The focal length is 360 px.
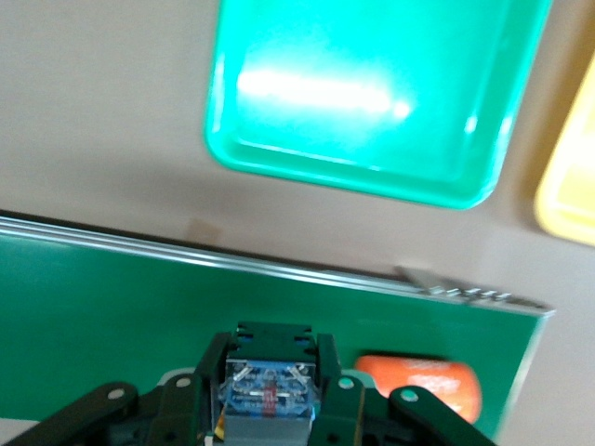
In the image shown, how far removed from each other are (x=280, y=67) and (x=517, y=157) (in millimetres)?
235

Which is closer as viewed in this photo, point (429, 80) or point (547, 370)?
point (429, 80)

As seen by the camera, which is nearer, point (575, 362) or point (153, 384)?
point (153, 384)

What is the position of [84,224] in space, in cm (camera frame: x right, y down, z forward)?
(-19.1, 0.0, 31.7)

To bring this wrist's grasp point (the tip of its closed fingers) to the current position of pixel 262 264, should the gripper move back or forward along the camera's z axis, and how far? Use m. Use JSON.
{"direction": "forward", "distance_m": 0.119}

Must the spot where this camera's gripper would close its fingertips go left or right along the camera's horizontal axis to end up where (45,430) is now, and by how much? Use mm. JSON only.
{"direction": "left", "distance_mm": 56}

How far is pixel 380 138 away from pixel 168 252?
0.203 metres

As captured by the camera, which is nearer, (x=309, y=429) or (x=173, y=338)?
(x=309, y=429)

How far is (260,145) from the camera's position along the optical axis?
0.313 m

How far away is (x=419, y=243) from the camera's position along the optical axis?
350 millimetres

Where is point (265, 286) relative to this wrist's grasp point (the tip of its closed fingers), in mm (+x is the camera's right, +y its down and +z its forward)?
(-15, -13, 105)

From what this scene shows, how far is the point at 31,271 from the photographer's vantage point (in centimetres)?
24.9

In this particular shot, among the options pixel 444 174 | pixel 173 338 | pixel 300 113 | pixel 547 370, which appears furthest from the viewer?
pixel 547 370

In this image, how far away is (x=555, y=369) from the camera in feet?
1.317

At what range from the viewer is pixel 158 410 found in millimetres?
104

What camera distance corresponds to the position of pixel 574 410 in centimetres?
41.8

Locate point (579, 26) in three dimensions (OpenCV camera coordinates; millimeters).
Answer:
(244, -173, 312)

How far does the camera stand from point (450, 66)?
311 millimetres

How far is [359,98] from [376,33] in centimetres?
5.4

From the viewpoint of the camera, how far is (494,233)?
1.161ft

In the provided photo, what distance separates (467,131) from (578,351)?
0.286 metres

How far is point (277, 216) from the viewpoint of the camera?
0.331 metres

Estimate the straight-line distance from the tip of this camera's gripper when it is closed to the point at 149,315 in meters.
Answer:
0.143

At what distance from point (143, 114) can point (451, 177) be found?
27.8 cm

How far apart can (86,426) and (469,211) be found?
34.0 cm

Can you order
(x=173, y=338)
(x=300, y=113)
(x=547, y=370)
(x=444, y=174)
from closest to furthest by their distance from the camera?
1. (x=173, y=338)
2. (x=300, y=113)
3. (x=444, y=174)
4. (x=547, y=370)

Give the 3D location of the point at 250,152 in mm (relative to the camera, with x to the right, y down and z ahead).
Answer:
(-42, -60, 303)
